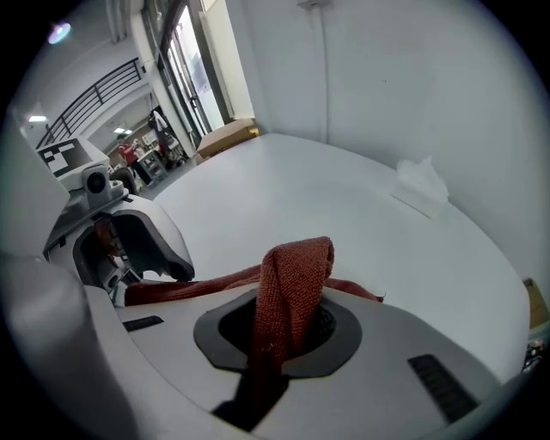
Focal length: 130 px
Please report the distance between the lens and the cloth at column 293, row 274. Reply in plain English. The scene depth at the cloth at column 293, row 274 is 7 centimetres.
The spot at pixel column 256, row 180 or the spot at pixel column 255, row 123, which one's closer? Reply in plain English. Depth-wise, of the spot at pixel column 255, row 123 and the spot at pixel column 256, row 180, the nearer is the spot at pixel column 256, row 180.
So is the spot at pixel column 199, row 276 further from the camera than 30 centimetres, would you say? No
